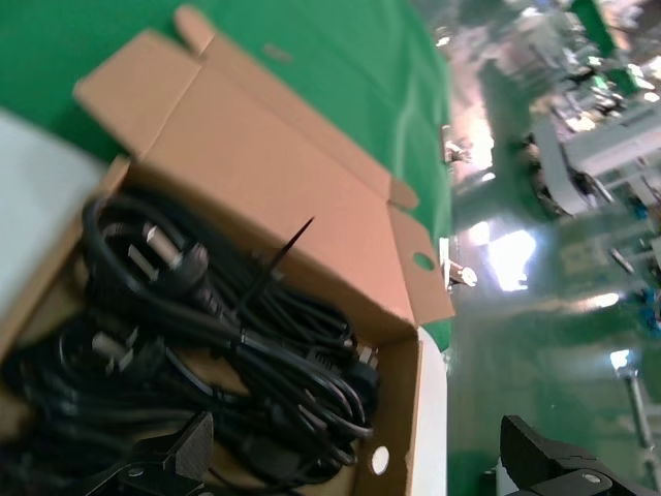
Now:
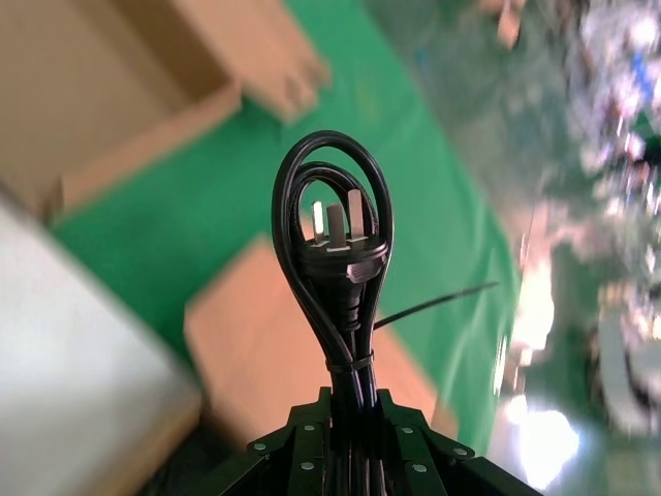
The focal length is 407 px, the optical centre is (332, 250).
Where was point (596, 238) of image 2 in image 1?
[516, 46]
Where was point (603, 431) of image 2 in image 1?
[554, 226]
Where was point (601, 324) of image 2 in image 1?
[535, 130]
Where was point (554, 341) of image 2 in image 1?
[497, 157]
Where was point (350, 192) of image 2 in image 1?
moved
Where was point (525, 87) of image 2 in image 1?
out of view
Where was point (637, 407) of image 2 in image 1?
[577, 193]
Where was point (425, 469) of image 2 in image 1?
on the gripper
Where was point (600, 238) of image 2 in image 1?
[520, 45]
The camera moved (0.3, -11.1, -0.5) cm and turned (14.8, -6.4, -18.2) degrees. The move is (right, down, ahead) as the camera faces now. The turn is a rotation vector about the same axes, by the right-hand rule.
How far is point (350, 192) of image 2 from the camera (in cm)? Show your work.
Match in image 1: it moved, so can't triangulate
Depth ≈ 14.2 cm
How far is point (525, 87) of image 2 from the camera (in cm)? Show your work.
Match in image 1: out of view, so can't triangulate
Depth ≈ 385.9 cm
